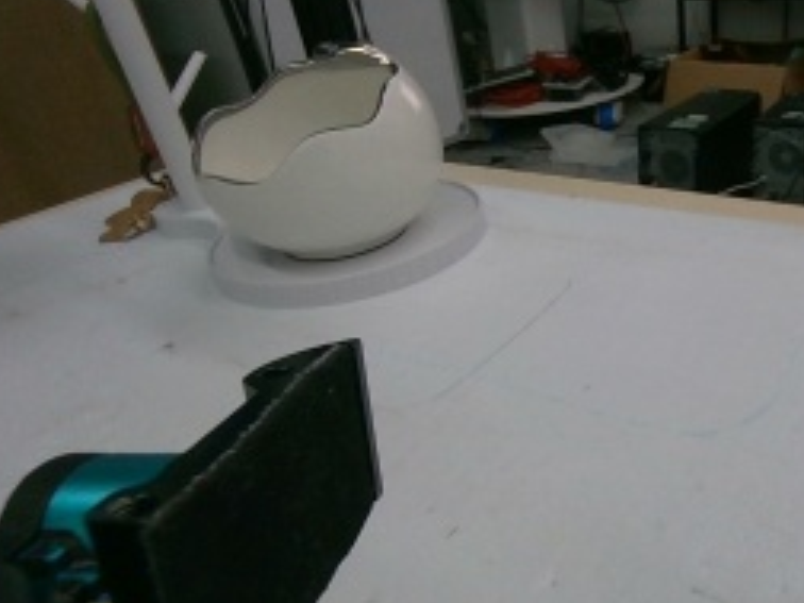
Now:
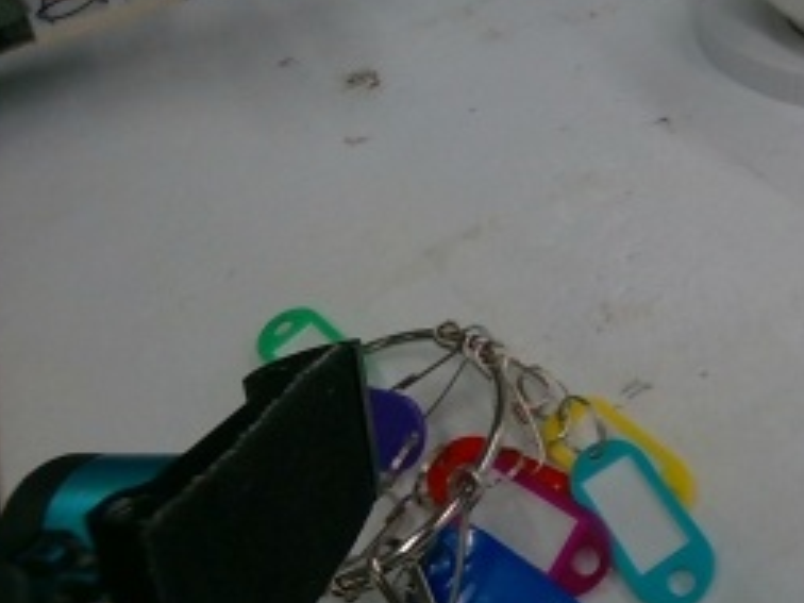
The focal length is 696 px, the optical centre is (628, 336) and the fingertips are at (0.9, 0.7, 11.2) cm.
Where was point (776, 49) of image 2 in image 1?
[271, 272]
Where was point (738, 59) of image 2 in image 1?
[240, 286]
